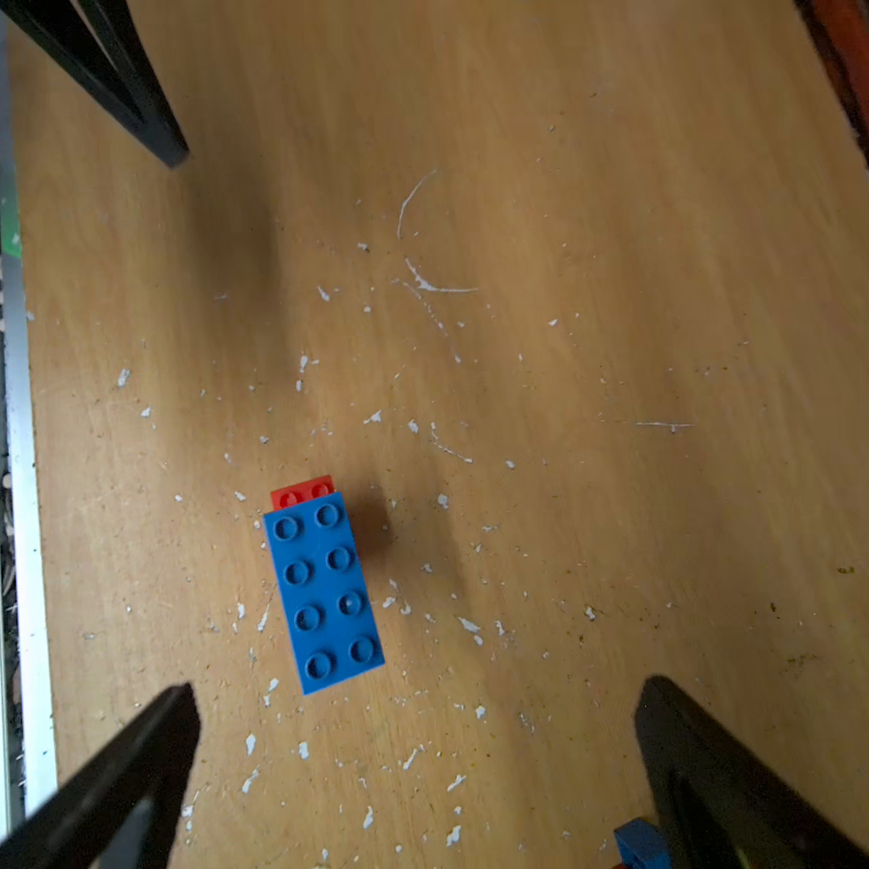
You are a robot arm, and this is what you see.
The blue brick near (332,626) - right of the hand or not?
No
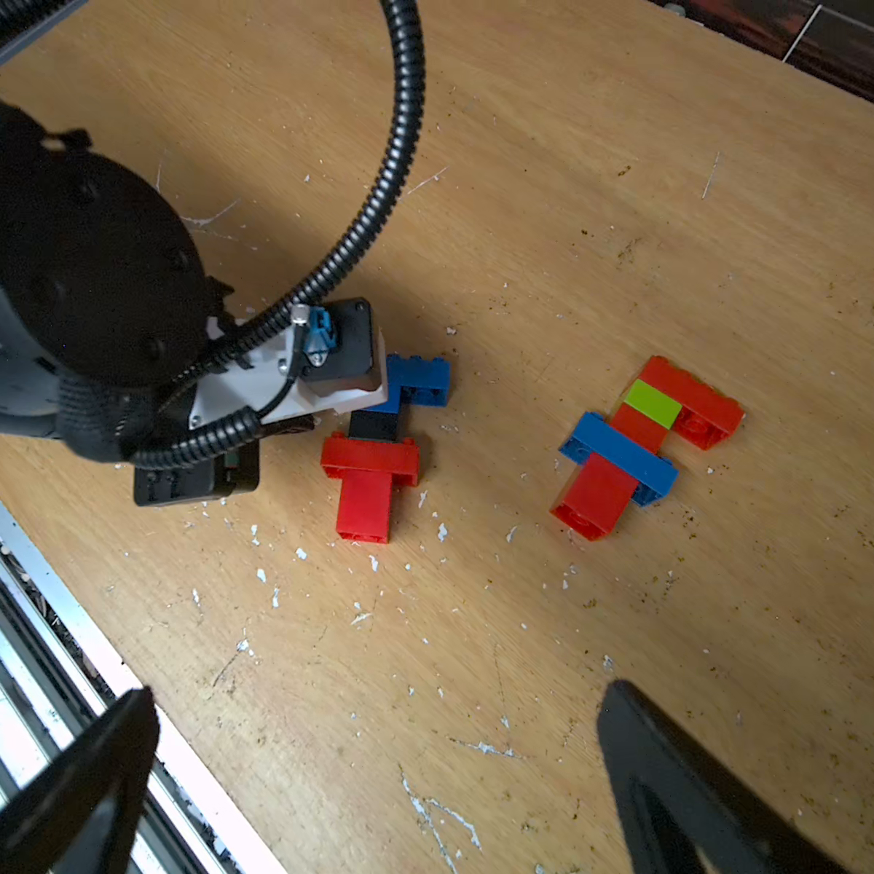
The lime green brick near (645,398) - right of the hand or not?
Yes
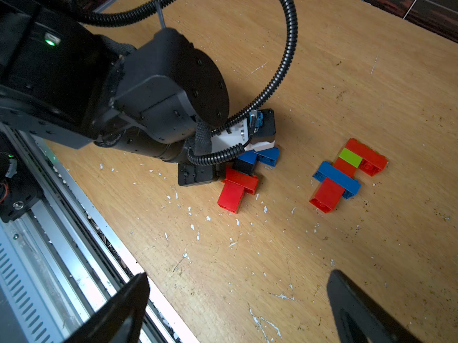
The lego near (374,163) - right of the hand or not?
Yes
